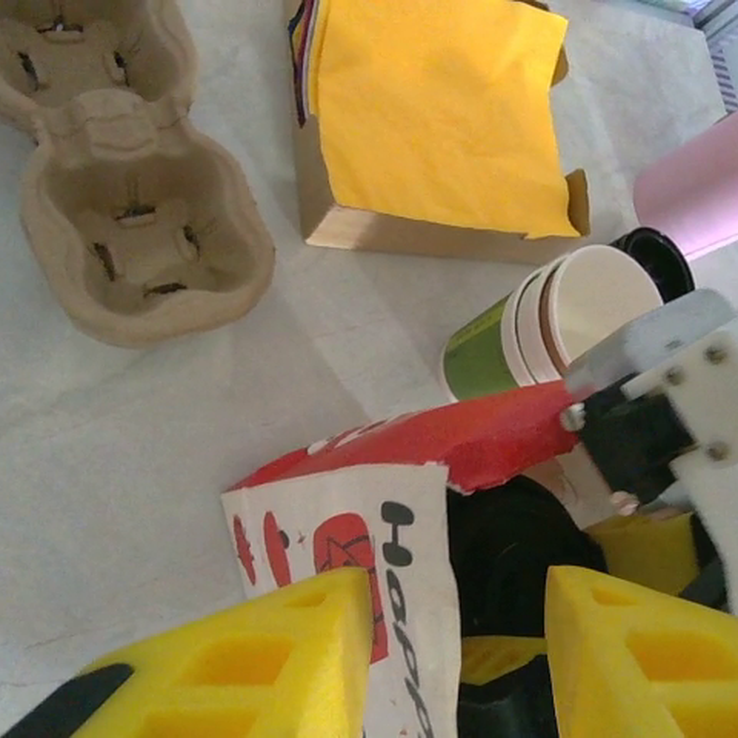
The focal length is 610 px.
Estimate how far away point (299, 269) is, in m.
0.39
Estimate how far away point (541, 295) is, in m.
0.32
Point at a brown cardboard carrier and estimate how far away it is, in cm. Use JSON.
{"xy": [148, 237], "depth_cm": 33.2}
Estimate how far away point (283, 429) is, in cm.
36.8
